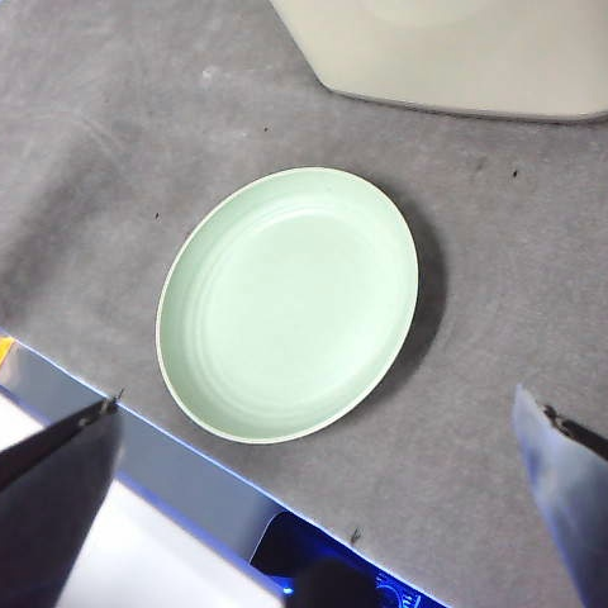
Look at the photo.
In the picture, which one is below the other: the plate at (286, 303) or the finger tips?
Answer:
The finger tips.
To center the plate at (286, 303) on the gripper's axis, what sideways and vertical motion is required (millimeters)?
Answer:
26 mm left, then 75 mm down.
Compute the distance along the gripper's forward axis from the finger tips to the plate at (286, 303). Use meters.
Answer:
About 0.263 m.
